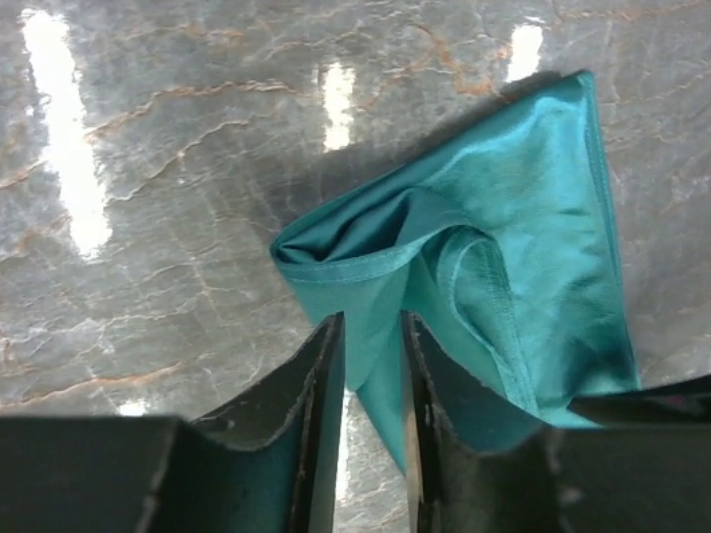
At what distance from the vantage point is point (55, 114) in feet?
0.55

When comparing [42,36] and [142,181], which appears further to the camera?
[142,181]

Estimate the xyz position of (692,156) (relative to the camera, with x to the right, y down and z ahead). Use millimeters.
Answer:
(171, -56, 256)

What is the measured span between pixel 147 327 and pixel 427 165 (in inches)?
5.04

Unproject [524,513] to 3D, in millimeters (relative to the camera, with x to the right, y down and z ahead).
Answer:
(16, 24, 49)

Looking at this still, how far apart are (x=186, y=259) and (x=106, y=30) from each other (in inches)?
3.21

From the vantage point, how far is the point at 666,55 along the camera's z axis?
22.4cm

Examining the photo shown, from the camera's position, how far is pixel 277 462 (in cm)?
7.1

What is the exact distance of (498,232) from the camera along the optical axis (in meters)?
0.24

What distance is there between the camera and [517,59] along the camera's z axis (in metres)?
0.20

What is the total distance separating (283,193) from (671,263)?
0.23 meters

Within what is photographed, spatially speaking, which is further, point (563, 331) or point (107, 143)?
point (563, 331)

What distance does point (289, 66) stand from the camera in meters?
0.18

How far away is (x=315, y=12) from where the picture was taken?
0.17m

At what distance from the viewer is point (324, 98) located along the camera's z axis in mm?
189

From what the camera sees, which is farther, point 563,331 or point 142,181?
point 563,331

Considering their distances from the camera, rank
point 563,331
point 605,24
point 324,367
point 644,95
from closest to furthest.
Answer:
point 324,367
point 605,24
point 644,95
point 563,331

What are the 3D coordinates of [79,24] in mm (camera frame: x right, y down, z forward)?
(-82, -72, 158)

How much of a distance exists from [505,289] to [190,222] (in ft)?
0.48

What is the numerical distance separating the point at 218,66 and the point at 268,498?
0.486ft

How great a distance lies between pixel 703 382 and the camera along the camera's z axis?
25.1cm

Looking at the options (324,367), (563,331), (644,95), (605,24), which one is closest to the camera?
(324,367)

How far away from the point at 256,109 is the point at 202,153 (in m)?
0.02
